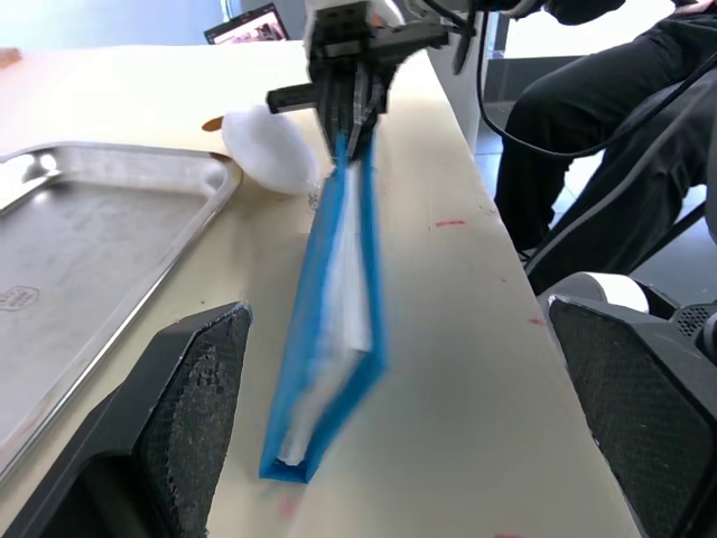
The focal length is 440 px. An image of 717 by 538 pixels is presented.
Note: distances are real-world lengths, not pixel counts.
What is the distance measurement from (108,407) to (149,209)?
0.982 feet

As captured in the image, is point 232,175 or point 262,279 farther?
point 232,175

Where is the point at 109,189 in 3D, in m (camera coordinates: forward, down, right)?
(0.354, -0.064, -0.200)

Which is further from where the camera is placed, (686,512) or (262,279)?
(262,279)

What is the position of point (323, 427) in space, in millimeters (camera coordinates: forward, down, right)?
(146, 52, -12)

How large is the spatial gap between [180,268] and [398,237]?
13.8cm

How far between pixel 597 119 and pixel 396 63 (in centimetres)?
76.0

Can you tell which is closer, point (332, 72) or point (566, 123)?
point (332, 72)

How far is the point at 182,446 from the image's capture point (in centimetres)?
6.6

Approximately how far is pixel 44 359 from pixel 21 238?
0.14 m

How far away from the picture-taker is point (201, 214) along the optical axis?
30.0 centimetres

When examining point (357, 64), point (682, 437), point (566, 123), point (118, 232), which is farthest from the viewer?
point (566, 123)

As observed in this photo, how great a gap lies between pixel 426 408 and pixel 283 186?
0.615ft

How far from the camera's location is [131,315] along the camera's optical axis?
0.24 metres

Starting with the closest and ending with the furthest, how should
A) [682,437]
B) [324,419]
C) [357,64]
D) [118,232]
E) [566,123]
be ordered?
[682,437] < [324,419] < [357,64] < [118,232] < [566,123]

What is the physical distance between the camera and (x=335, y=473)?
17.6cm

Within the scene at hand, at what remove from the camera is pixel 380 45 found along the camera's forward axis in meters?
0.24

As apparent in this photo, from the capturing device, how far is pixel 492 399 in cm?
19.8

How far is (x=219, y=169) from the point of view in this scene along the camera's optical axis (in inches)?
13.12

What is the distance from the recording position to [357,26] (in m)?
0.24

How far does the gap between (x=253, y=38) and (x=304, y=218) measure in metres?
0.85

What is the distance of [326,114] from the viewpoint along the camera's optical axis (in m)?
0.24

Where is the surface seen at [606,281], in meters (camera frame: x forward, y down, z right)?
(0.406, 0.011, 0.230)
